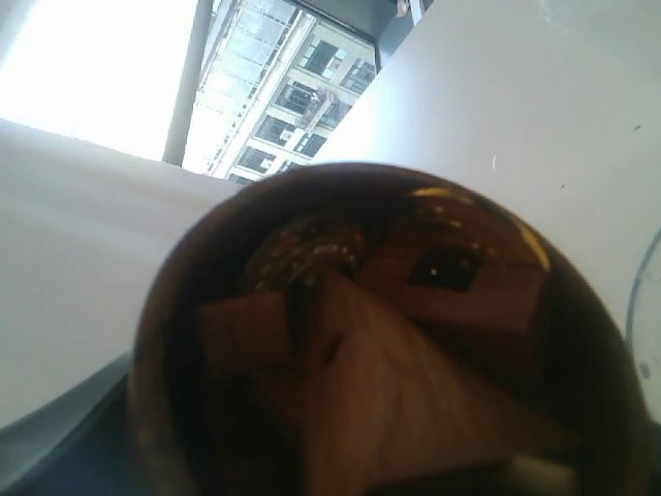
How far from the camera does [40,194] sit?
1.930 ft

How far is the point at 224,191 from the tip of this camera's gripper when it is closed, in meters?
0.624

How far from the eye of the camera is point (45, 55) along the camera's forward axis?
3.967 feet

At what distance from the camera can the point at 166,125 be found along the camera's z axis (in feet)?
4.223

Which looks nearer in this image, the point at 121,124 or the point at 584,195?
the point at 584,195

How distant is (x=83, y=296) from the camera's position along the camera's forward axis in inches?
21.83

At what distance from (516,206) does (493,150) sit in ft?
0.207

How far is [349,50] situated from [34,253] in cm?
185.2

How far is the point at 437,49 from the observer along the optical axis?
554mm

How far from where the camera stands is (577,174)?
34.4 cm

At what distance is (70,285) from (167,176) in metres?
0.196

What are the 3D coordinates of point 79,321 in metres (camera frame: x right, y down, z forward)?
(-0.263, 0.102, 0.539)

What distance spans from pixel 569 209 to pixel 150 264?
0.465m

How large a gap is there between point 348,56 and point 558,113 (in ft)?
6.382

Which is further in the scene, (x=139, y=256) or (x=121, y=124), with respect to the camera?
(x=121, y=124)

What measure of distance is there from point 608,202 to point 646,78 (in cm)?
8.0

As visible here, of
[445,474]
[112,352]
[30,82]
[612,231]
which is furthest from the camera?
[30,82]

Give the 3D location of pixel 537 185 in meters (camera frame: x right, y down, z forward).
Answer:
(0.152, -0.029, 0.373)

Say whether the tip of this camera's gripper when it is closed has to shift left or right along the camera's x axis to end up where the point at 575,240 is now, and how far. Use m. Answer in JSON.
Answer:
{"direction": "right", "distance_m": 0.158}

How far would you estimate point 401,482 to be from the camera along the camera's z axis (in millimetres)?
62

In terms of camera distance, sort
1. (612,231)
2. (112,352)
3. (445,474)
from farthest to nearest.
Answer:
(112,352) → (612,231) → (445,474)

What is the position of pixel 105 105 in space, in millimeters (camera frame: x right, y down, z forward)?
(-538, -287, 1232)

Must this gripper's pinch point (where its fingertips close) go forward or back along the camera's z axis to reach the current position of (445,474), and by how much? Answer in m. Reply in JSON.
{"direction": "back", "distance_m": 0.056}

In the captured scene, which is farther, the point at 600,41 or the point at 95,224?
the point at 95,224

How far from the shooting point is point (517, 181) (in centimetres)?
39.2

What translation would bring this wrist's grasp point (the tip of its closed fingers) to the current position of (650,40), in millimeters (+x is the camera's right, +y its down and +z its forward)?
(199, -147, 201)

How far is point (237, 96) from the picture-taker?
2.438m
